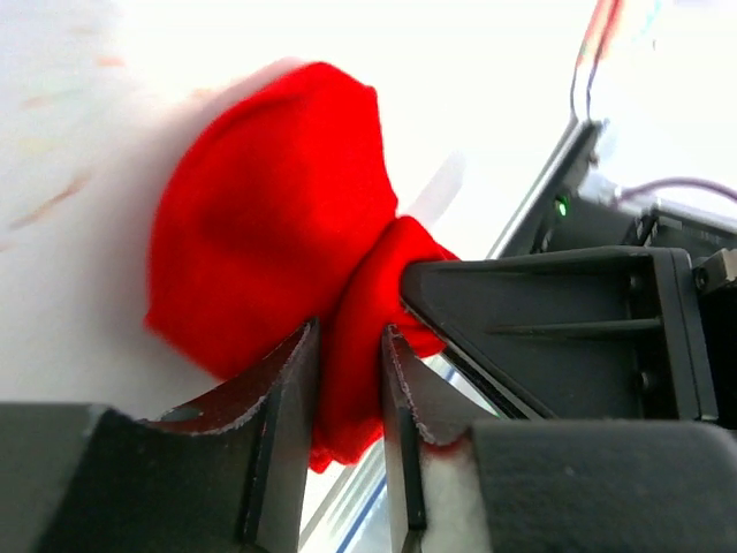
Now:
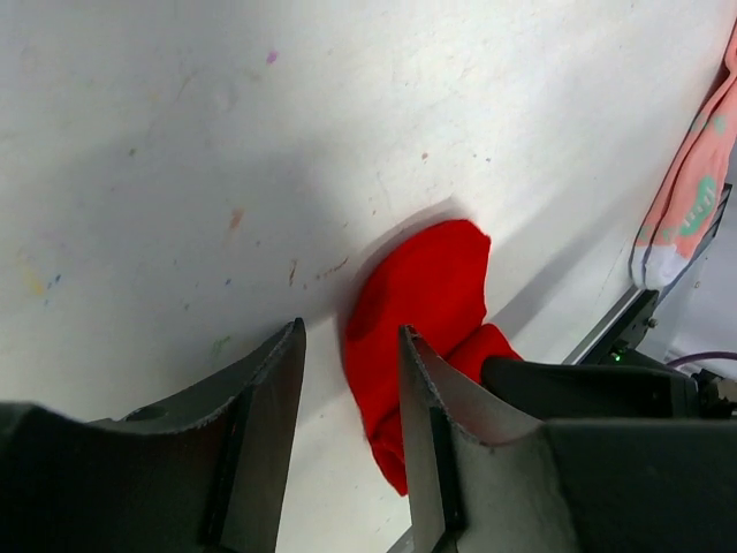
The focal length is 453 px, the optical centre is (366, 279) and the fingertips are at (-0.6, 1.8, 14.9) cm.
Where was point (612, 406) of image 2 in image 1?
[579, 306]
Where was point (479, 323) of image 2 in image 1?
[392, 216]
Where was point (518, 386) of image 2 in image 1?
[453, 297]
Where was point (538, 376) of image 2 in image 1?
[479, 278]
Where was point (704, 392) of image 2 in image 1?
[699, 268]
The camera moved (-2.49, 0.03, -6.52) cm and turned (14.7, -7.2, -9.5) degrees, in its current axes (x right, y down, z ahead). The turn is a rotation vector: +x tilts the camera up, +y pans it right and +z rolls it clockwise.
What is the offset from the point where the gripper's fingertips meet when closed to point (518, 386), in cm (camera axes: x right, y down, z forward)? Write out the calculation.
Match in image 1: (453, 297)
Lens distortion: small
With the camera's turn undone = (453, 297) rotated by (-14.7, 7.2, 9.5) degrees = (505, 440)
Parallax in y = 440 − 386 = 54 px
Pixels from centre = 440 − 279 = 161 px
Depth = (focal length × move down − pixels from centre × move ahead) / parallax = (453 × 0.03 − 161 × (-6.52)) / 54 = (13.59 − (-1049.72)) / 54 = 1063.31 / 54 = 19.7 cm
Right of the camera = (x − centre x) × depth / focal length = (518 − 366) × 19.7 / 453 = 6.6 cm
Down from the camera = (y − centre y) × depth / focal length = (386 − 279) × 19.7 / 453 = 4.7 cm
Offset = (right, down, depth) − fingertips = (6.6, 4.7, 19.7) − (-0.6, 1.8, 14.9) = (7.2, 2.9, 4.8) cm
Would closing now pinch that exact spot? no
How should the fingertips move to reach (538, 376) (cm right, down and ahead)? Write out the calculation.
Match in image 1: (479, 278)
Lens distortion: small
With the camera's turn undone = (479, 278) rotated by (-14.7, 7.2, 9.5) degrees = (536, 424)
Parallax in y = 424 − 376 = 48 px
Pixels from centre = 424 − 279 = 145 px
Depth = (focal length × move down − pixels from centre × move ahead) / parallax = (453 × 0.03 − 145 × (-6.52)) / 48 = (13.59 − (-945.4)) / 48 = 958.99 / 48 = 20.0 cm
Right of the camera = (x − centre x) × depth / focal length = (538 − 366) × 20.0 / 453 = 7.6 cm
Down from the camera = (y − centre y) × depth / focal length = (376 − 279) × 20.0 / 453 = 4.3 cm
Offset = (right, down, depth) − fingertips = (7.6, 4.3, 20.0) − (-0.6, 1.8, 14.9) = (8.2, 2.5, 5.1) cm
Would closing now pinch that exact spot? no
